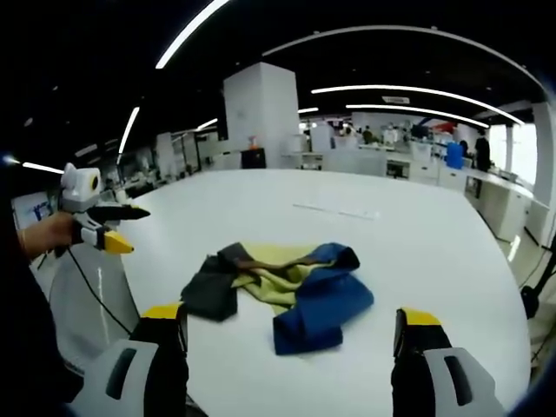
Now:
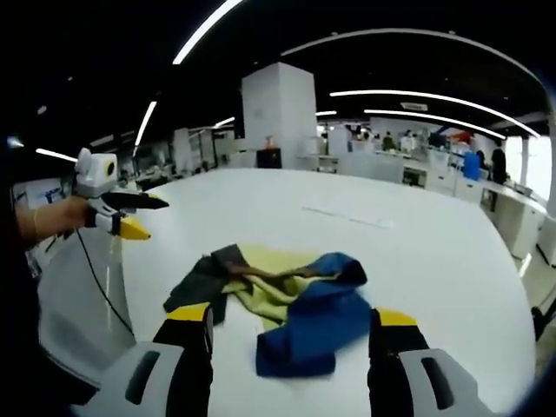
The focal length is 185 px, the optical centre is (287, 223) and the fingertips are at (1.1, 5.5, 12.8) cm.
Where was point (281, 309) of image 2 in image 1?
[289, 295]
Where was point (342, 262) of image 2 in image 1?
[337, 250]
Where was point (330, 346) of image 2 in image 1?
[335, 321]
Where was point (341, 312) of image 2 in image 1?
[341, 292]
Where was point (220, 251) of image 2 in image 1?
[225, 250]
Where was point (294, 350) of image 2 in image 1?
[307, 327]
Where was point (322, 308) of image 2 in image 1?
[324, 290]
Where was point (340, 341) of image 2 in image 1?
[343, 316]
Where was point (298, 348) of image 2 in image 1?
[309, 326]
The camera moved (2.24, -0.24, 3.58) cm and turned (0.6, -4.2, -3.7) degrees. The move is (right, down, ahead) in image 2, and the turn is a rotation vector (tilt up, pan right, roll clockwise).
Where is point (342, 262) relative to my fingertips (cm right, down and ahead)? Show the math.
Match in image 1: (337, 250)
Lens distortion: small
Without the rotation = (337, 250) rotated by (-0.6, 4.2, 3.7) degrees = (350, 256)
Shift in x = 350 - 342 = 8 px, too small to triangulate
Depth ≈ 26.3 cm
Right of the camera ≈ 8.2 cm
Down from the camera ≈ 5.8 cm
From the fingertips = (right, down, depth) - fingertips = (8.2, 5.8, 26.3) - (1.1, 5.5, 12.8) = (7.1, 0.3, 13.5) cm
If I closed now, would that point be between the fingertips? no
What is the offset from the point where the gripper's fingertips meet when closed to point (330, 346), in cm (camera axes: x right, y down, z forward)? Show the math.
Match in image 1: (335, 321)
Lens distortion: too large to triangulate
Depth ≈ 16.3 cm
Right of the camera ≈ 4.6 cm
Down from the camera ≈ 13.2 cm
From the fingertips = (right, down, depth) - fingertips = (4.6, 13.2, 16.3) - (1.1, 5.5, 12.8) = (3.5, 7.7, 3.5) cm
If I closed now, would that point be between the fingertips? no
